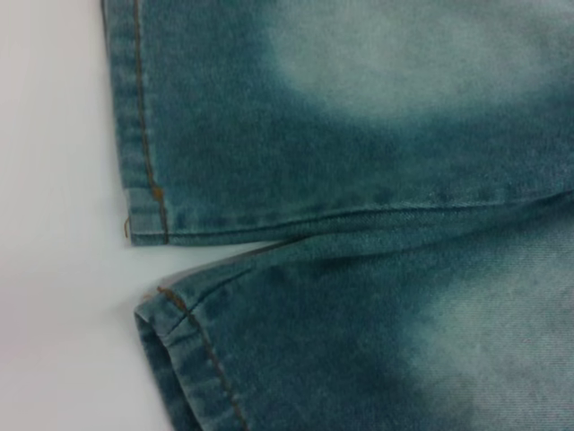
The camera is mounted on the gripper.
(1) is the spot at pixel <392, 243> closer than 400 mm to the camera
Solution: yep
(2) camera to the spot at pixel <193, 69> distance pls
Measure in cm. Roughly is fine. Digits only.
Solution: 27
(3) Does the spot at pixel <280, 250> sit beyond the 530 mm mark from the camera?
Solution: nope
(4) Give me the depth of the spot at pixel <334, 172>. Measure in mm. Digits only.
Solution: 256
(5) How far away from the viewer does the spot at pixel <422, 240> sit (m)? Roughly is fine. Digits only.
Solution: 0.24
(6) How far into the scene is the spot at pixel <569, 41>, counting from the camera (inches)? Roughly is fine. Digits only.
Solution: 11
